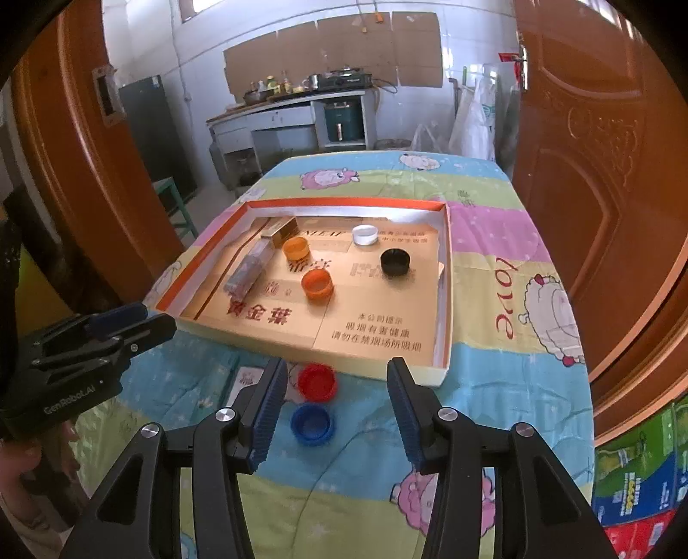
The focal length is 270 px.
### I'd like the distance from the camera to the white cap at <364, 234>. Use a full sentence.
The white cap at <364, 234> appears at a camera distance of 304 millimeters.

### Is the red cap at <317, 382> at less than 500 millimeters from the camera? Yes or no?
yes

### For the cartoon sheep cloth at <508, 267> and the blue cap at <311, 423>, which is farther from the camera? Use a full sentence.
For the cartoon sheep cloth at <508, 267> versus the blue cap at <311, 423>, the deeper object is the cartoon sheep cloth.

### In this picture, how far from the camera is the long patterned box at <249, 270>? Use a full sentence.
The long patterned box at <249, 270> sits 284 millimeters from the camera.

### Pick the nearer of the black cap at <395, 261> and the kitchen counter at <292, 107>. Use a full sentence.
Looking at the black cap at <395, 261> and the kitchen counter at <292, 107>, the camera sits closer to the black cap.

